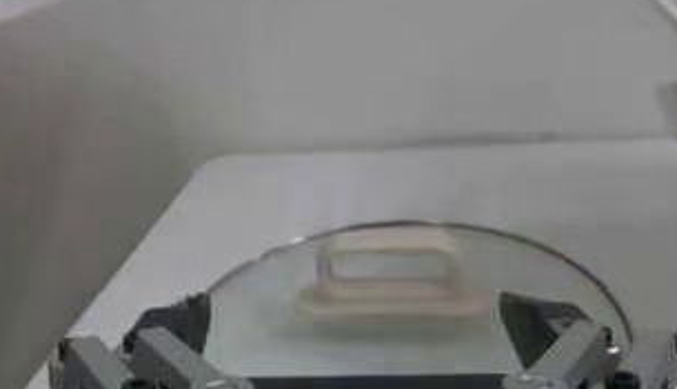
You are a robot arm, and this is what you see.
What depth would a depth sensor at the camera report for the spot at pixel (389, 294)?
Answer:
Roughly 44.9 cm.
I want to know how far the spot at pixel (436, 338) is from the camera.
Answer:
Roughly 45.9 cm.
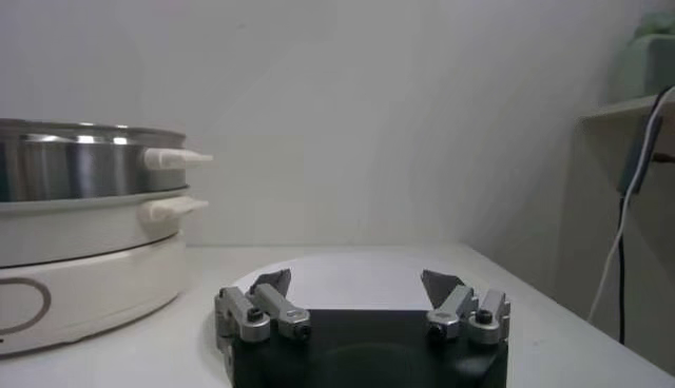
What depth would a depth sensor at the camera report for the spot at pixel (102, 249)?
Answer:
Roughly 35.7 cm.
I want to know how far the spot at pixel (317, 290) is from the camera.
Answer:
Roughly 48.1 cm.
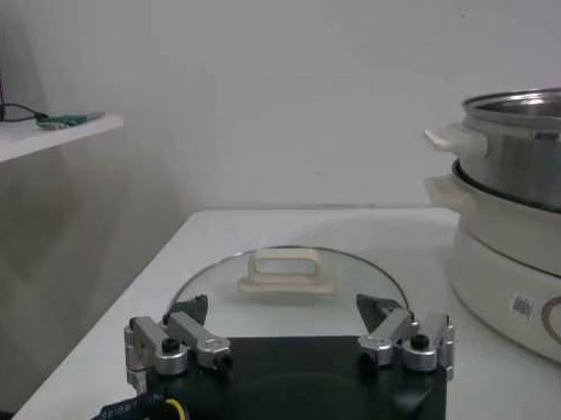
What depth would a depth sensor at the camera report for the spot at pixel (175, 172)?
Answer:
Roughly 77.4 cm.
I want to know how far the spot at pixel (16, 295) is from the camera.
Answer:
Roughly 95.9 cm.
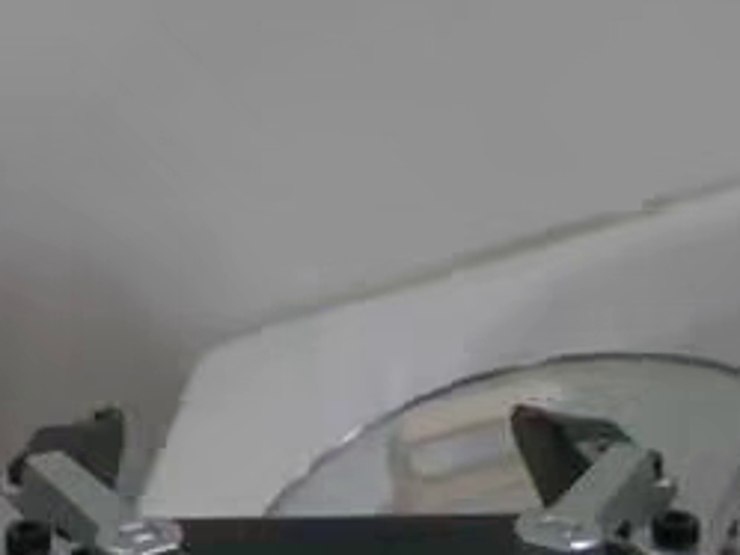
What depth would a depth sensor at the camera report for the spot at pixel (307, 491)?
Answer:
Roughly 53.7 cm.
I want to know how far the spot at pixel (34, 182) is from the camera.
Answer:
Roughly 74.9 cm.
